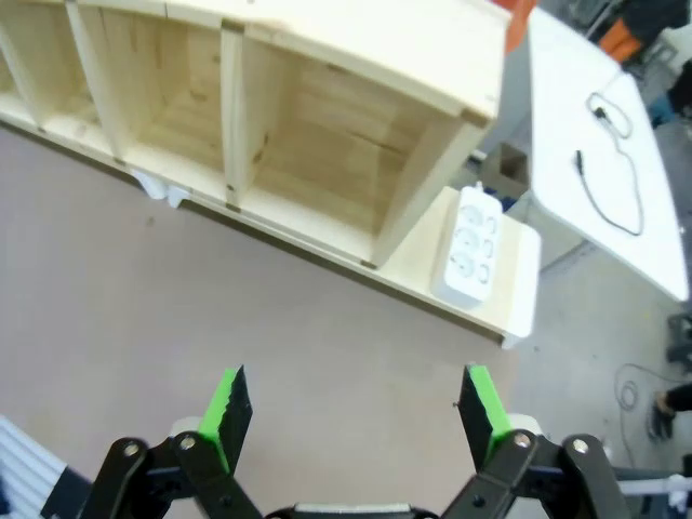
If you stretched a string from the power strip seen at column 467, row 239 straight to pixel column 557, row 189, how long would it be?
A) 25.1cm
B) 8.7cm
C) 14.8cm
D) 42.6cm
D) 42.6cm
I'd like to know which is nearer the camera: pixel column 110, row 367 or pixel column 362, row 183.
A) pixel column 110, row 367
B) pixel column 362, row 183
A) pixel column 110, row 367
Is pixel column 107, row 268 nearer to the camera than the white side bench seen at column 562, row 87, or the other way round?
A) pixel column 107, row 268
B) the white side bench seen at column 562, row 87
A) pixel column 107, row 268
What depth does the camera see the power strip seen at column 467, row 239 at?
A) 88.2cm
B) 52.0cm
B) 52.0cm
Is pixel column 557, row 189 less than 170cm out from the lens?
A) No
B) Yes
B) Yes
